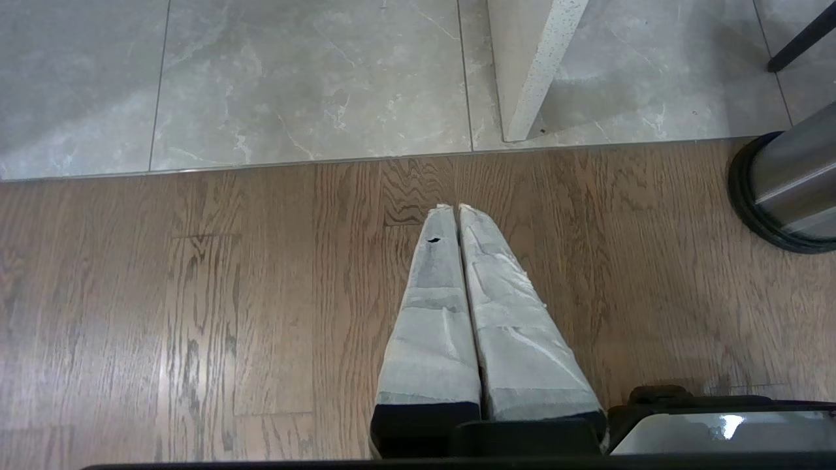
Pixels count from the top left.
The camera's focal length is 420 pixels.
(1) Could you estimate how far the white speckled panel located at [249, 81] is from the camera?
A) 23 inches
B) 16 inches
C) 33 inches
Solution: C)
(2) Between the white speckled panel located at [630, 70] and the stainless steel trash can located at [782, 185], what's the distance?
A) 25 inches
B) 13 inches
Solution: B)
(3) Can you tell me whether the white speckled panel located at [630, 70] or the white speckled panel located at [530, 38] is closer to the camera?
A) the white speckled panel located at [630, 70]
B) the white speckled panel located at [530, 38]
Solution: B)
